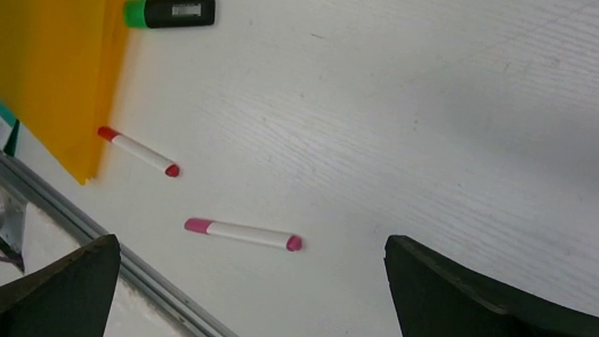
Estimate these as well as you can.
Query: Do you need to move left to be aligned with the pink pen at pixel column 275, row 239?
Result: no
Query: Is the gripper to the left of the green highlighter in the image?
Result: no
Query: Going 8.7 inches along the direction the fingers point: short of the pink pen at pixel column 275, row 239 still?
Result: no
